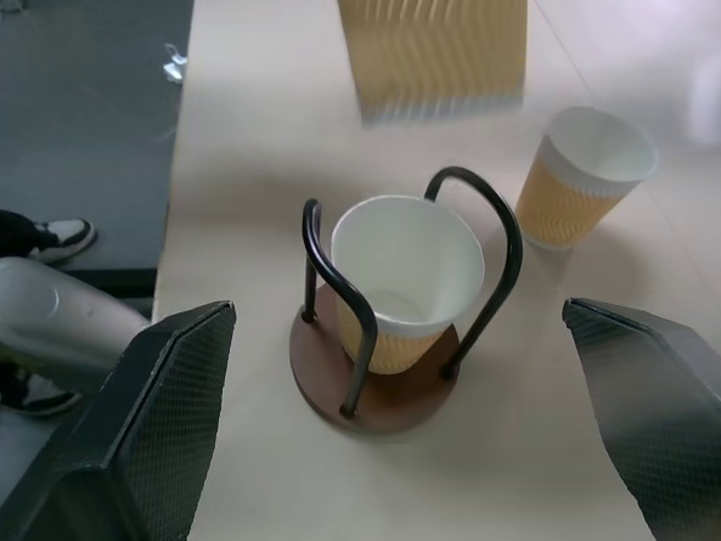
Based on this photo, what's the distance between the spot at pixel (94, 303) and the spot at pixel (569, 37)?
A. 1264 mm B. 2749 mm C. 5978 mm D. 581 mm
D.
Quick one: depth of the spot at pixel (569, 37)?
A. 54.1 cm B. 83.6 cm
A.
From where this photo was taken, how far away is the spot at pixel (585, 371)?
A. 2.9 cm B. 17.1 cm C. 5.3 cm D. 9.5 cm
D.
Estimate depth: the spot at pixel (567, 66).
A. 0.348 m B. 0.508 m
B.
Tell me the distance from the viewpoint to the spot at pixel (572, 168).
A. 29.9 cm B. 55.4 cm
A.
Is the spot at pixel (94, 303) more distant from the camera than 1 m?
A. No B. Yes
A.
